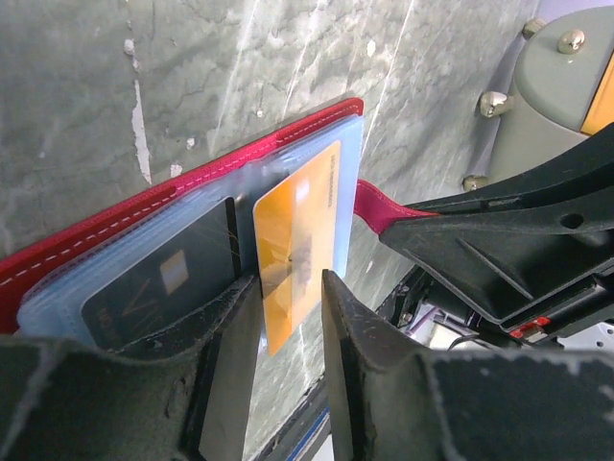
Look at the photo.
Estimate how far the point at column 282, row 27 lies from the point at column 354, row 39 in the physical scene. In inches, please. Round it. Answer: Looks like 2 inches.
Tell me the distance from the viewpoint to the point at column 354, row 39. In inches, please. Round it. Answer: 6 inches.
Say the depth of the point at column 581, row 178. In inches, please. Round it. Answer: Somewhere near 7 inches.
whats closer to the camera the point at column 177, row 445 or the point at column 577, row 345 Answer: the point at column 177, row 445
